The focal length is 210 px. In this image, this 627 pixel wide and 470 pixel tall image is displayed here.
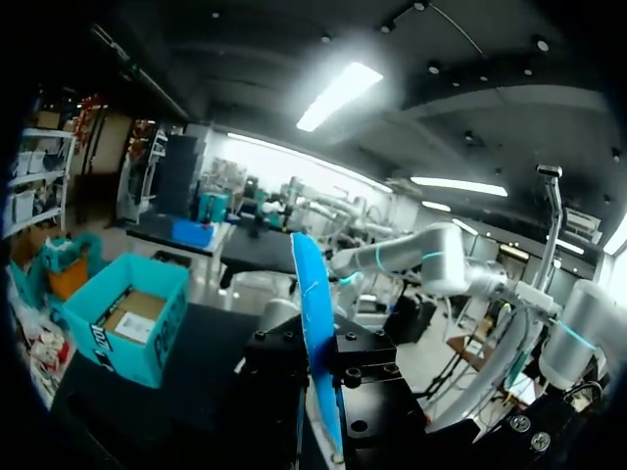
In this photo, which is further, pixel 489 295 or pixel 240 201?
pixel 240 201

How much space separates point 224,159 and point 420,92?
5.356 metres

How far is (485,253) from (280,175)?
25.635 ft

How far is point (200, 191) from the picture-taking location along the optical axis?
5.557ft

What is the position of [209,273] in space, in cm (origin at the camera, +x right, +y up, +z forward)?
(-80.3, -21.9, 129.6)

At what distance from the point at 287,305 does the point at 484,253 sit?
27.558ft

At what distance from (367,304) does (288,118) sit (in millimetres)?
5141

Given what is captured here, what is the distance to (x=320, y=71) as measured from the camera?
2.132 meters

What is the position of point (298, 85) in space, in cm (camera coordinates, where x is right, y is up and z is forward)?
(-45.7, 292.8, 302.3)

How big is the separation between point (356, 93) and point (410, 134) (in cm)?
250.0

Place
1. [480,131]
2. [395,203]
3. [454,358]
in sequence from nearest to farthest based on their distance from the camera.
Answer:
[454,358] < [480,131] < [395,203]

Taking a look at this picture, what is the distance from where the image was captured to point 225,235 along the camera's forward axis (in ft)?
5.675

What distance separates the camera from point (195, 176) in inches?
58.07

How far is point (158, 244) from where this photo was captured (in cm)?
111.3

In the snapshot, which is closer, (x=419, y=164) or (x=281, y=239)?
(x=281, y=239)

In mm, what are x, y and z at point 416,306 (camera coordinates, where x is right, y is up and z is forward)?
(1000, -685, 1970)

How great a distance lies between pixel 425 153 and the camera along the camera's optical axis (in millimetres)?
4137

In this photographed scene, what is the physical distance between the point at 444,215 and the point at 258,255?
7373 millimetres

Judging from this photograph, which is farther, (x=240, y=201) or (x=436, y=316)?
(x=240, y=201)

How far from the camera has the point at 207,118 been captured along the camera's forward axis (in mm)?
4365

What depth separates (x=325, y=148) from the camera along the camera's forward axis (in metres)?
5.703

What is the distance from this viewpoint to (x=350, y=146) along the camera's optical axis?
5.860m

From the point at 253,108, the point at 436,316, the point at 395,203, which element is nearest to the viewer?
the point at 436,316
